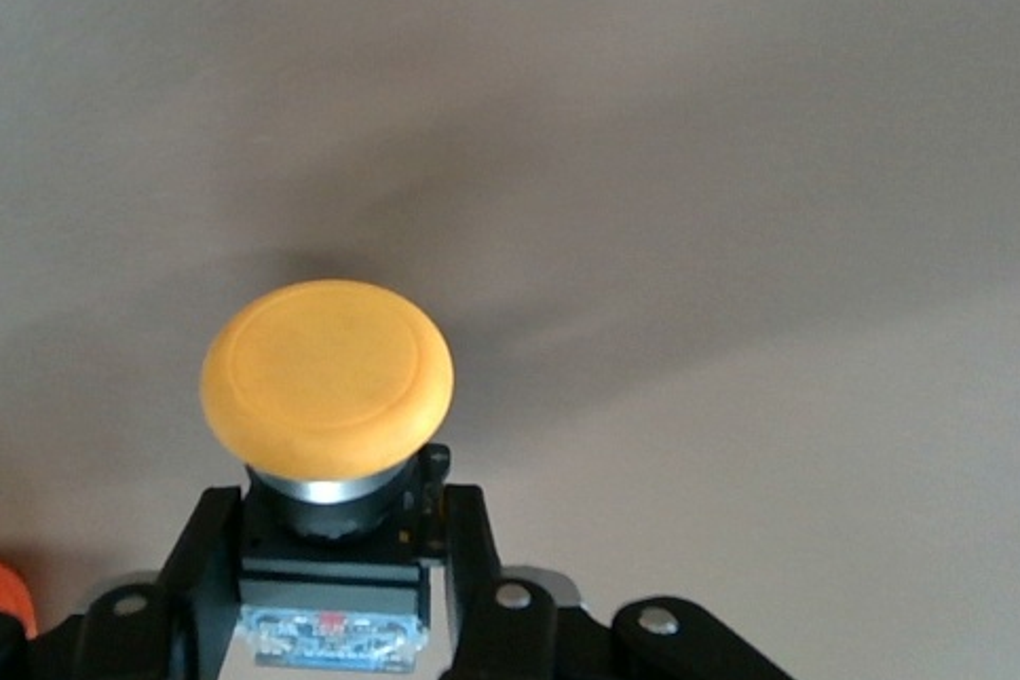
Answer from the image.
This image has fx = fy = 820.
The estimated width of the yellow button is 3.7 cm.
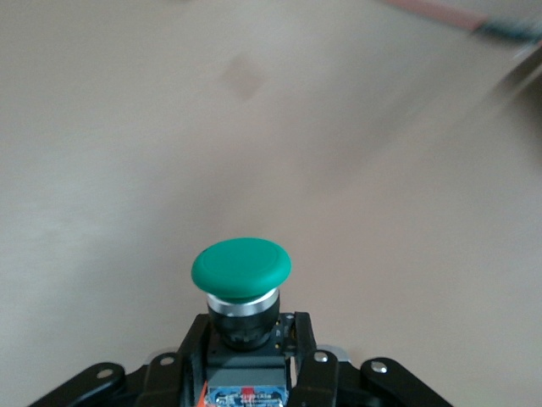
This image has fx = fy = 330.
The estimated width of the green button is 3.7 cm.
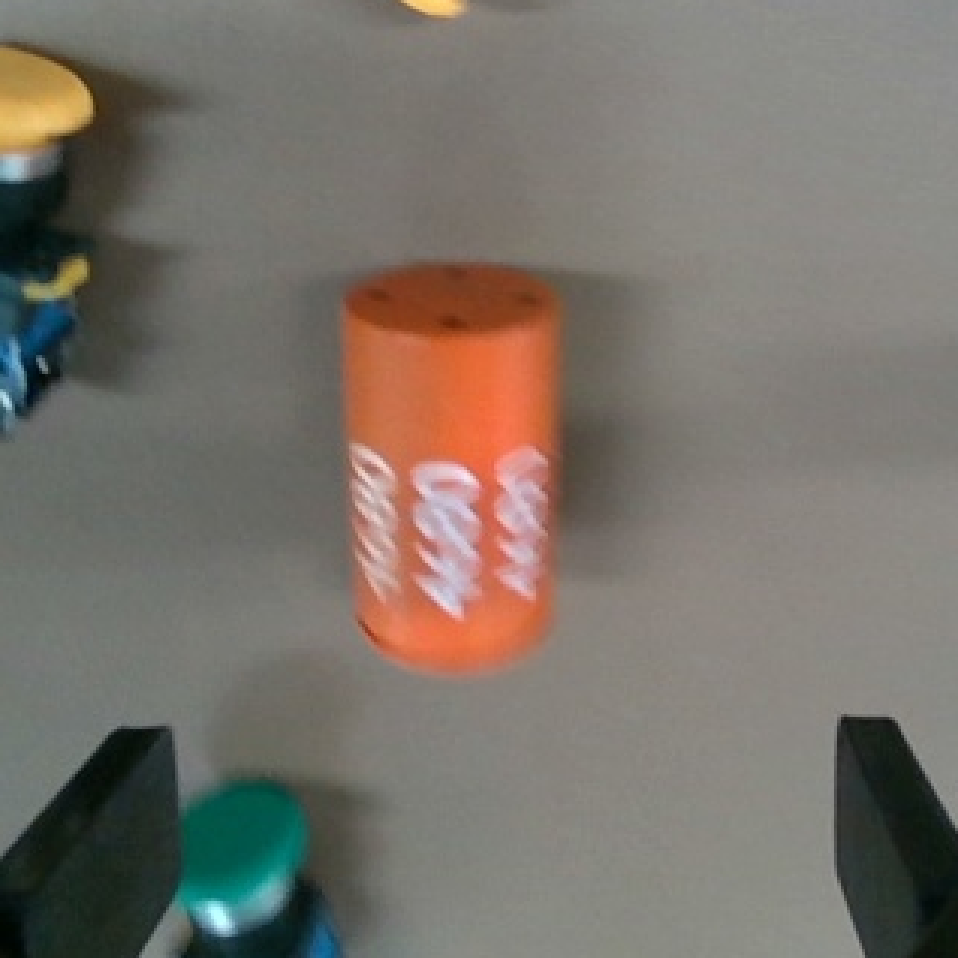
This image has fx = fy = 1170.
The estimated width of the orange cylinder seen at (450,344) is 4.4 cm.
